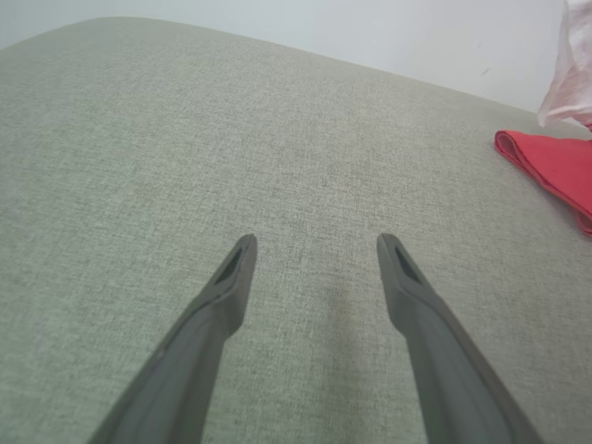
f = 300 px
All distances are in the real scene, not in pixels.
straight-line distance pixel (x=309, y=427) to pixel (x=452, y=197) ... 16.2 cm.
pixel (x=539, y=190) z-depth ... 21.6 cm.
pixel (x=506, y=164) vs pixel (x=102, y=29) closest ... Pixel (x=506, y=164).
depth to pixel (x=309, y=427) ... 11.0 cm.
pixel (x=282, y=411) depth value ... 11.2 cm.
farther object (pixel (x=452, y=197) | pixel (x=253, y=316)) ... Pixel (x=452, y=197).
